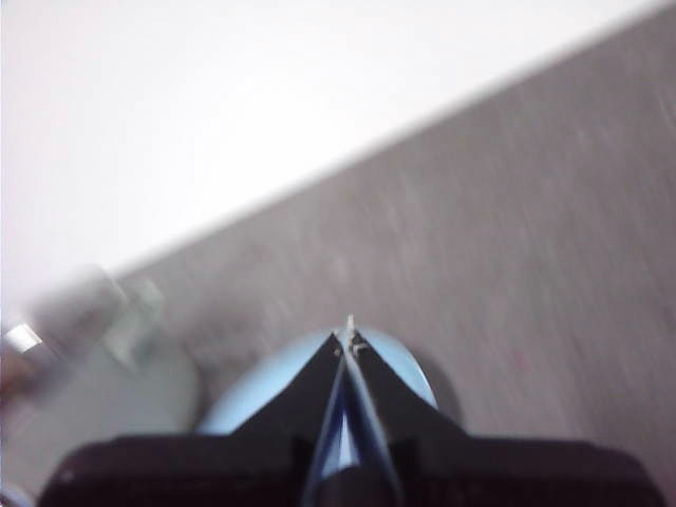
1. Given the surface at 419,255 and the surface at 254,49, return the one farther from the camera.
Between the surface at 419,255 and the surface at 254,49, the more distant from the lens is the surface at 254,49.
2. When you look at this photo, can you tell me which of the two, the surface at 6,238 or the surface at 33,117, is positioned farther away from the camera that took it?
Of the surface at 6,238 and the surface at 33,117, the one with the larger depth is the surface at 6,238.
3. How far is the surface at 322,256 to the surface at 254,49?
The actual distance between the surface at 322,256 and the surface at 254,49 is close to 36.2 cm.
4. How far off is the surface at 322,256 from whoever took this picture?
The depth at the surface at 322,256 is 58.6 cm.
